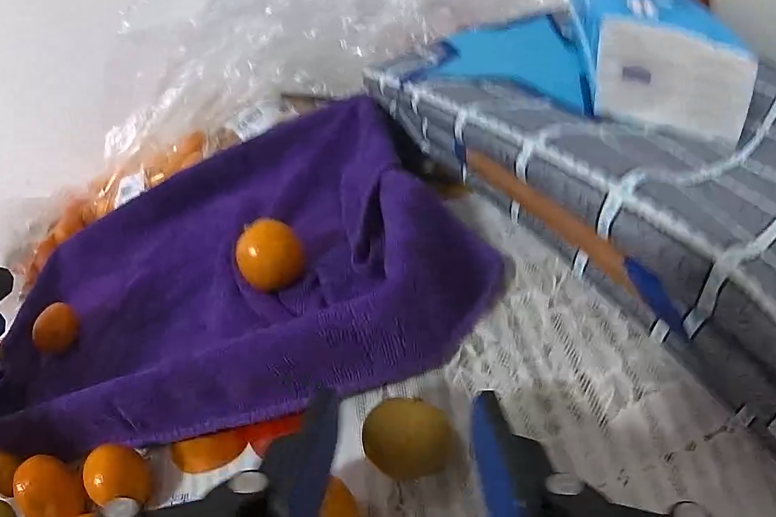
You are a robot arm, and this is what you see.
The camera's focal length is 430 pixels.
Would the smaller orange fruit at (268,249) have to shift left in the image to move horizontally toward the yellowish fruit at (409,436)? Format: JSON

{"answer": "no"}

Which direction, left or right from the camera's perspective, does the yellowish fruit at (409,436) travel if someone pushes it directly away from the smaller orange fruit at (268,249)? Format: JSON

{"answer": "right"}

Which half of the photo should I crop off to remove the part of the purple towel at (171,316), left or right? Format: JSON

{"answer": "left"}

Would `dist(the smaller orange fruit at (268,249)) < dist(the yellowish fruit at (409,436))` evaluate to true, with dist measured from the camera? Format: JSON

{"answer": "no"}

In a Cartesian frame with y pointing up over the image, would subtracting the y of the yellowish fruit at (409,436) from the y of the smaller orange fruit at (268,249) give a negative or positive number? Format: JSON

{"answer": "positive"}

